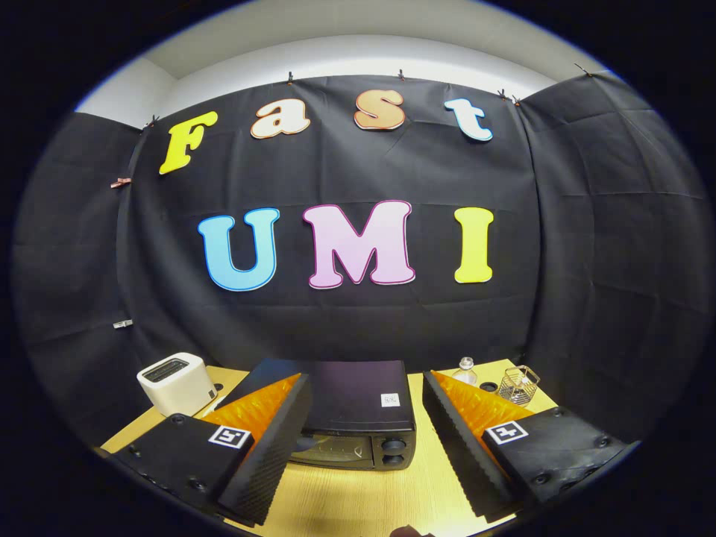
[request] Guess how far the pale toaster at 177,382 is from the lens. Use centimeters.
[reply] Around 41.7 centimeters.
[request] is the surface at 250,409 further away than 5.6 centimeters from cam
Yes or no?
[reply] yes
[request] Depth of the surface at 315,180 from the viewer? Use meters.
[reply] Close to 0.808 meters.
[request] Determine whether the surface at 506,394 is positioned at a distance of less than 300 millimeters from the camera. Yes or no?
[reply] no
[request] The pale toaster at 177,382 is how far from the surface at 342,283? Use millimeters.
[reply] Looks like 640 millimeters.
